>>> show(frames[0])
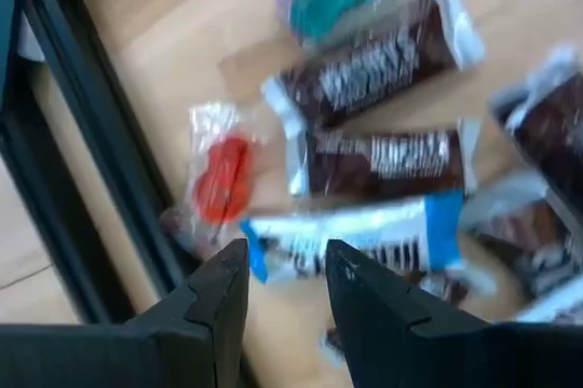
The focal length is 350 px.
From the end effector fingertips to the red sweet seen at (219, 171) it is 6.9 centimeters.
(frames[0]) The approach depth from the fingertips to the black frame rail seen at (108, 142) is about 7.2 centimeters.
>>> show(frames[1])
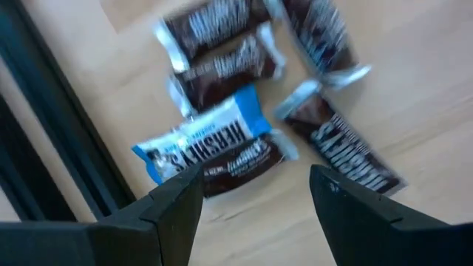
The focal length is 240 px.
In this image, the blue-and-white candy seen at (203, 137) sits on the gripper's left.
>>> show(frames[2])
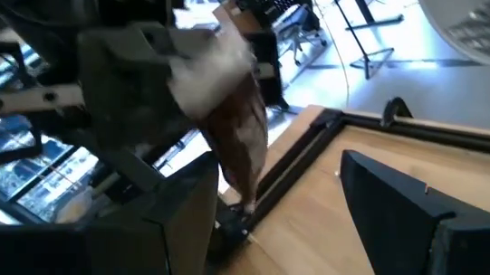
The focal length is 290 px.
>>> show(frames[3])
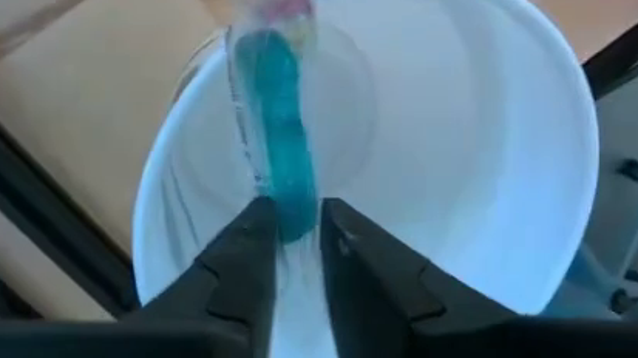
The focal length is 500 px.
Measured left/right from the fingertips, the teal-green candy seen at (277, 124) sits 0.6 centimeters to the left.
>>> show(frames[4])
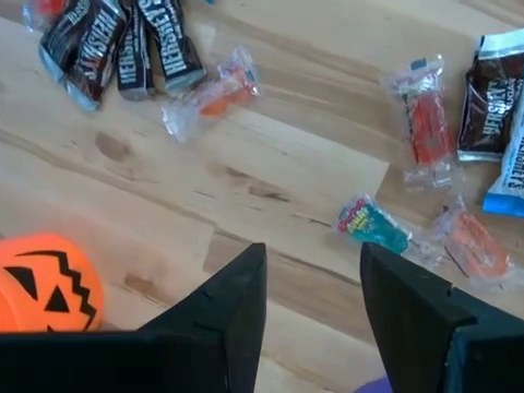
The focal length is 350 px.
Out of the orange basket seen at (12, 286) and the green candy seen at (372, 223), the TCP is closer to the green candy.
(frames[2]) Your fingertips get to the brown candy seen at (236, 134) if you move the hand 1.8 centimeters to the left, 0.9 centimeters up and 0.5 centimeters forward.
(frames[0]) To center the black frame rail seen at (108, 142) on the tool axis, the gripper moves 8.4 centimeters to the left and 2.2 centimeters up.
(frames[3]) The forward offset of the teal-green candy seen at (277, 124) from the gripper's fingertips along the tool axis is 0.8 centimeters.
